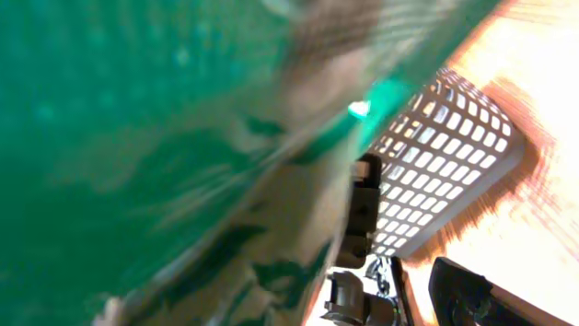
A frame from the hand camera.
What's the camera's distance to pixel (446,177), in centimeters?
45.2 cm.
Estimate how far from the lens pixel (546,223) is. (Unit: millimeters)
380 mm.
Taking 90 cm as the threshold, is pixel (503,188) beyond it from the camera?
No.
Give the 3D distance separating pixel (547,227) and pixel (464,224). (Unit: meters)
0.129 m.
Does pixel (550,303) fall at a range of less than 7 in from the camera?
No.
